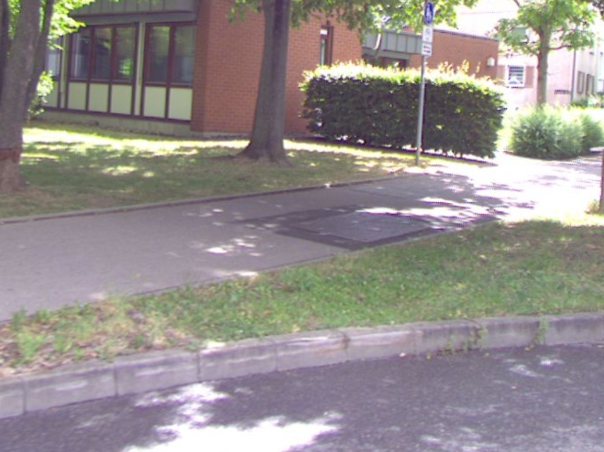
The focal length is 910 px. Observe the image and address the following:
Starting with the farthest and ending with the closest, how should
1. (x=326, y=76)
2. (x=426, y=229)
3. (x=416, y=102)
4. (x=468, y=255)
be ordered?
(x=326, y=76), (x=416, y=102), (x=426, y=229), (x=468, y=255)

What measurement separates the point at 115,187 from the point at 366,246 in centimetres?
395

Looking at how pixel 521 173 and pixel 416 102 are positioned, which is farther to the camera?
pixel 416 102

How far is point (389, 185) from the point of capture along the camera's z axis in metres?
13.2

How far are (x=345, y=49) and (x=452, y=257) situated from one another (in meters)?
15.9

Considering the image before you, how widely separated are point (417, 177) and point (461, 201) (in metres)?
2.59

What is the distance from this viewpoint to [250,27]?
21135 millimetres

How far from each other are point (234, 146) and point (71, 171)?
5.64 m

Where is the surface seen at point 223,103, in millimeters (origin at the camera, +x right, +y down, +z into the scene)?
(-1825, -2721, 20861)

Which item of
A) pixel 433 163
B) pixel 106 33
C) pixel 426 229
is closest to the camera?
pixel 426 229

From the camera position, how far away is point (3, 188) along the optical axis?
9568 millimetres

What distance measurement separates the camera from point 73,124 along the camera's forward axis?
21.3 metres

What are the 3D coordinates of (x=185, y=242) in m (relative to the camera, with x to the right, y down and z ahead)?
(-0.99, 0.13, 7.74)

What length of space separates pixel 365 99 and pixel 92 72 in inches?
311

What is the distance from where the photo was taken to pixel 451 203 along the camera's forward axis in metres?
11.7

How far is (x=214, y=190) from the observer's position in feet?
38.2

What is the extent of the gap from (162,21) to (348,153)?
674 cm

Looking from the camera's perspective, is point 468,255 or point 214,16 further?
point 214,16

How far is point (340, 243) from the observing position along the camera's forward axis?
27.6ft

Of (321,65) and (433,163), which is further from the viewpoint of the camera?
(321,65)

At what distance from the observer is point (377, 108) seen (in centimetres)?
2055

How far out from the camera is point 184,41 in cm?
2168

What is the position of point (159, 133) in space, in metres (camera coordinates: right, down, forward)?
(-3.13, -1.95, 19.74)
